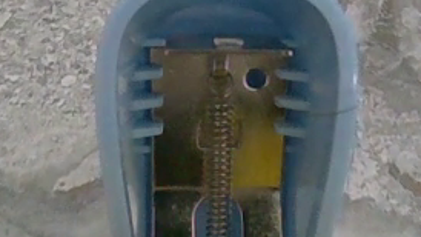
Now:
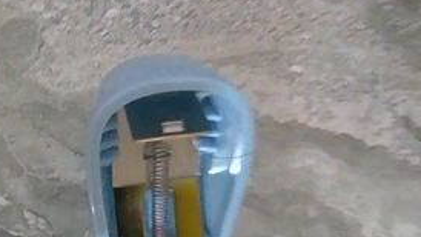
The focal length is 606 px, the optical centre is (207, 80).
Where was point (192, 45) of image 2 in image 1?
hidden
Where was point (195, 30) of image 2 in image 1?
hidden
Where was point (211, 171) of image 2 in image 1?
moved
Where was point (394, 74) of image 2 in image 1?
[375, 119]
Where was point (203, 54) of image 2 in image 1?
hidden
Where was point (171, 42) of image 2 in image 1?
hidden
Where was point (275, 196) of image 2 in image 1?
out of view
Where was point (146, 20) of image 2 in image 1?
hidden
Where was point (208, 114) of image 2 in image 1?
moved
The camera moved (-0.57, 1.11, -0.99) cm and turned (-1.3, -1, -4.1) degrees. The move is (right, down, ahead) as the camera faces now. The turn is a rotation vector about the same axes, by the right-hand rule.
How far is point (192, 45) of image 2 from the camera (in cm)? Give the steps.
Same point in image 1: hidden, so can't triangulate
Depth by eye ≈ 15.0 cm
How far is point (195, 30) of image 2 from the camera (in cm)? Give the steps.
Same point in image 1: hidden, so can't triangulate
Depth by eye ≈ 15.1 cm
